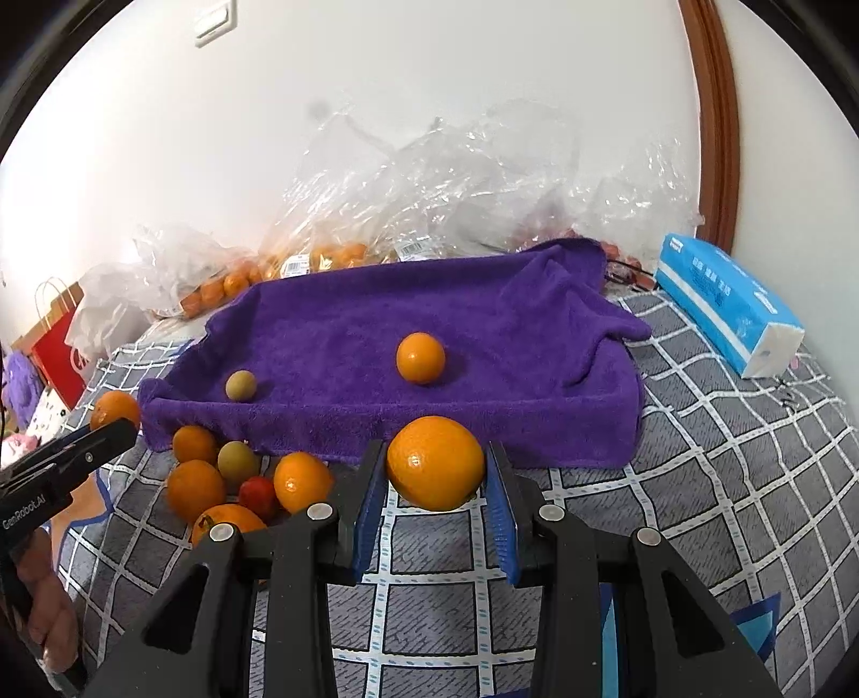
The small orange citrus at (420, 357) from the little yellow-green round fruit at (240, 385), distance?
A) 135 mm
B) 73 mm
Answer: A) 135 mm
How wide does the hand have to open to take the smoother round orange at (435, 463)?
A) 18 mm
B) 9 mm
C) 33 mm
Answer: C) 33 mm
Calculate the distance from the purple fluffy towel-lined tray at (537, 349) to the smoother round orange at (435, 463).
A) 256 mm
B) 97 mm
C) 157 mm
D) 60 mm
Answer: C) 157 mm
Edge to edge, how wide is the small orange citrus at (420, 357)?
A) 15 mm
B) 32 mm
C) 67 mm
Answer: B) 32 mm
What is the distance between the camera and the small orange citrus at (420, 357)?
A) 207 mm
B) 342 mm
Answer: A) 207 mm
